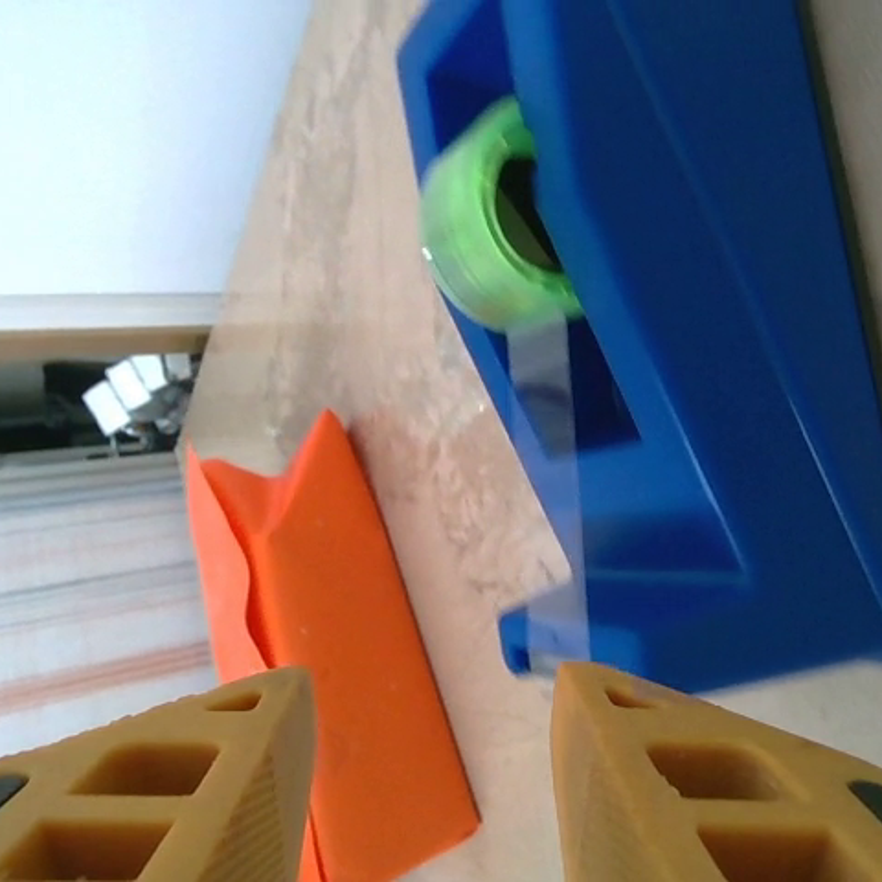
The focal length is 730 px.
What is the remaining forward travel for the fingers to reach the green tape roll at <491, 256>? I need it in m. around 0.060 m
